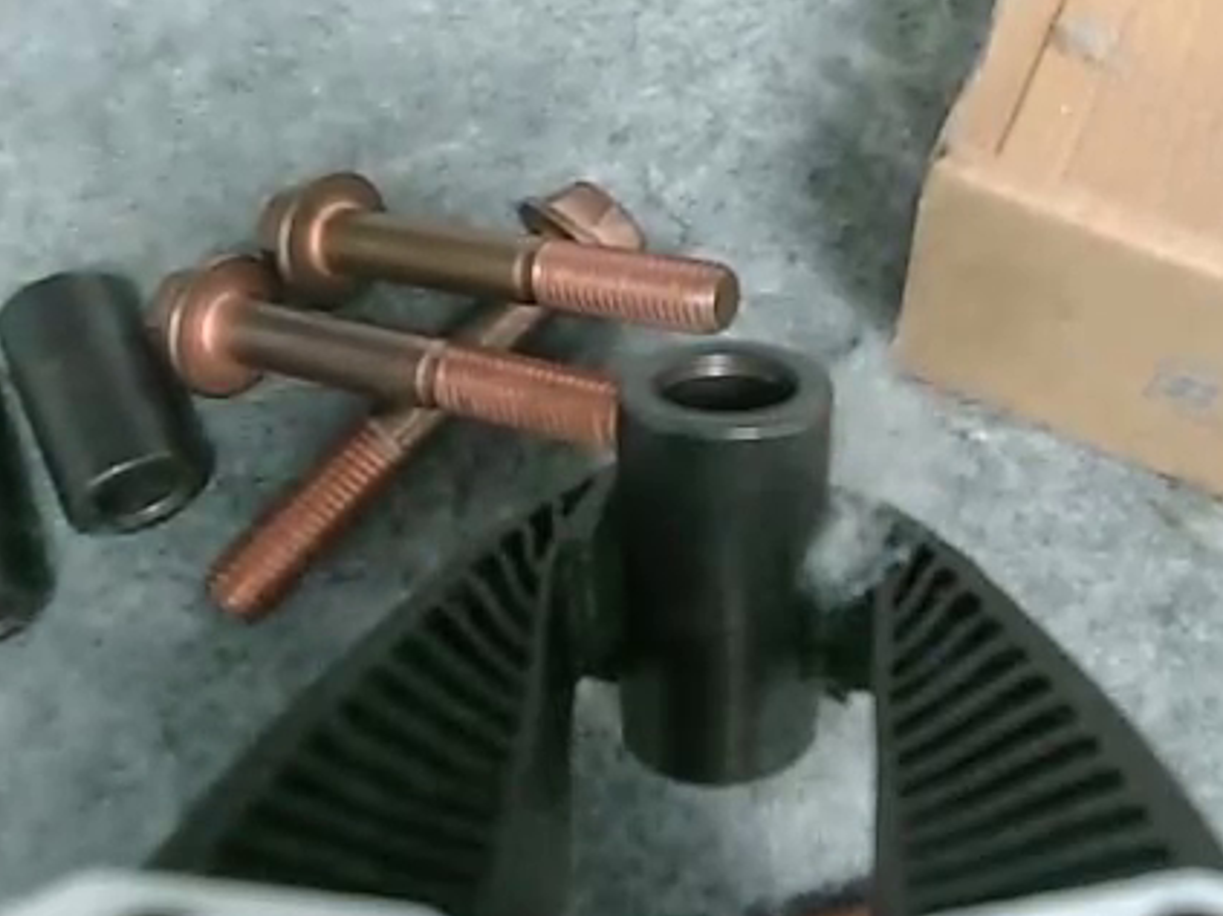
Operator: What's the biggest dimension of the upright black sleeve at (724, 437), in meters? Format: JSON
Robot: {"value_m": 0.040}
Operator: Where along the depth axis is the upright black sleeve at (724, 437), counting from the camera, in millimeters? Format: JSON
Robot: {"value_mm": 110}
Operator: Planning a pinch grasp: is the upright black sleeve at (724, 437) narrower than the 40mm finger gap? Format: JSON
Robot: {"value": true}
